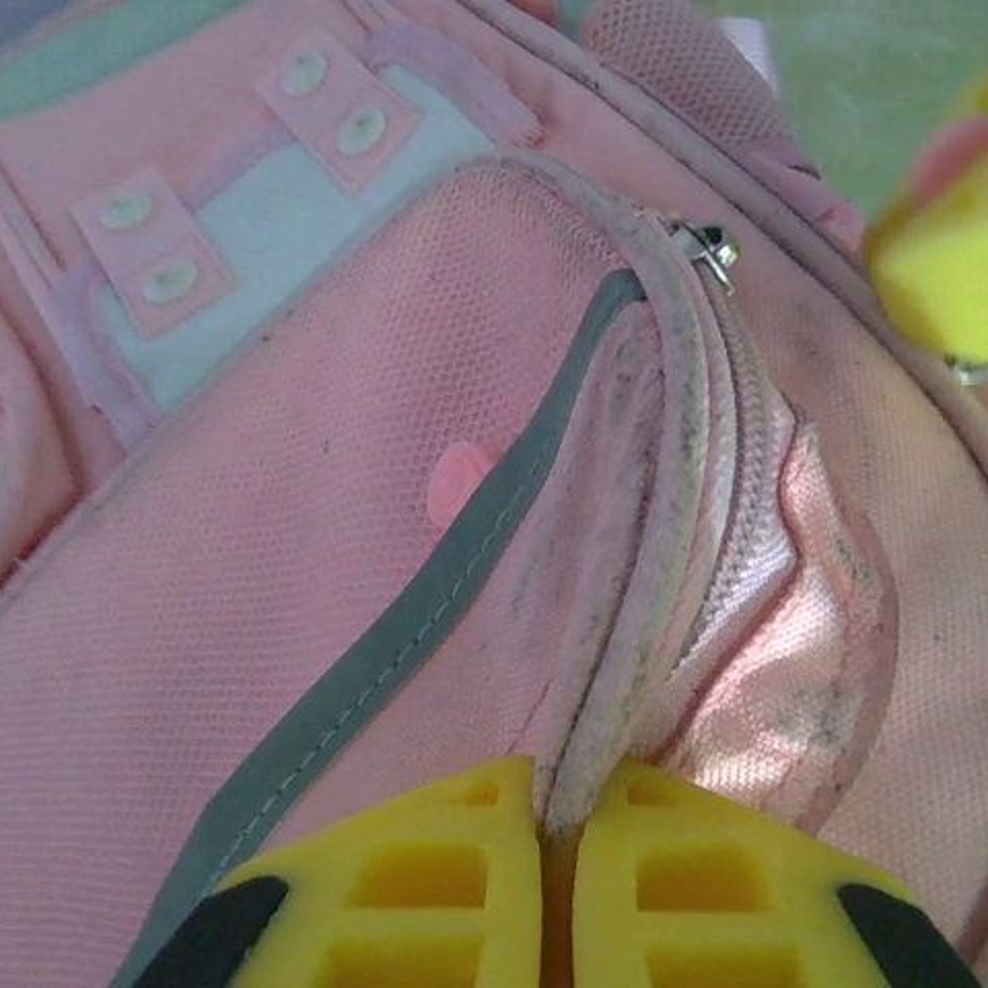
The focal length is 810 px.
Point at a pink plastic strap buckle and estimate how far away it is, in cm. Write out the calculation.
Location: (322, 91)
Opposite edges: (305, 142), (370, 71)
Apparent span = √((370 - 305)² + (142 - 71)²) = 96 px
Real span ≈ 2.4 cm
Distance from the camera = focal length × real span / apparent span = 810 × 2.4 / 96 = 20.2 cm
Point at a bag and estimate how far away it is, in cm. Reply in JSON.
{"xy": [408, 396], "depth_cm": 14.3}
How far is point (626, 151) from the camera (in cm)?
15.5
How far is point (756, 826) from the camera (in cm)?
7.3
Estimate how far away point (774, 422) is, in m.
0.096
